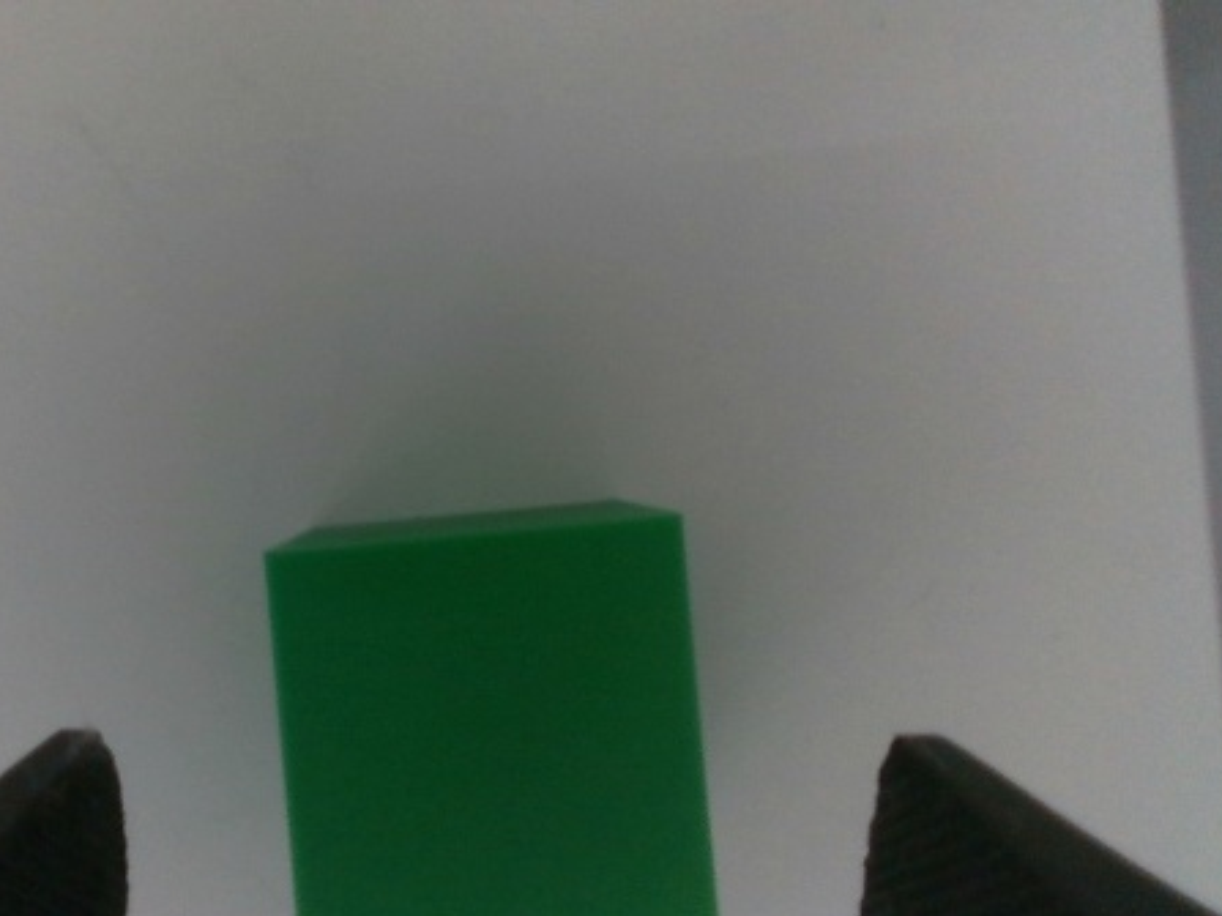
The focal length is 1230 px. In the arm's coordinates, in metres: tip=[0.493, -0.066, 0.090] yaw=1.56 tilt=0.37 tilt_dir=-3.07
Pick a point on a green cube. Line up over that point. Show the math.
Green cube: at (501, 832)
Going straight down, the gripper lands at: (496, 761)
Gap right in the picture ≈ 0.001 m
Gap up in the picture ≈ -0.008 m
Picture right, in the arm's axes = (cos(yaw), sin(yaw)) = (cos(1.56), sin(1.56)) = (0.011, 1.000)
Picture up, in the arm's axes = (-sin(yaw), cos(yaw)) = (-1.000, 0.011)
Move = gap right × picture right + gap up × picture up = 0.001 × (0.011, 1.000) + (-0.008) × (-1.000, 0.011) = (0.008, 0.001) m
Goal = tip + move = (0.493, -0.066) + (0.008, 0.001) = (0.501, -0.065) m
Distance to move = √(0.008² + 0.001²) = 0.008 m
Already lined up (within 0.02 m)? 0.008 < 0.02, so yes
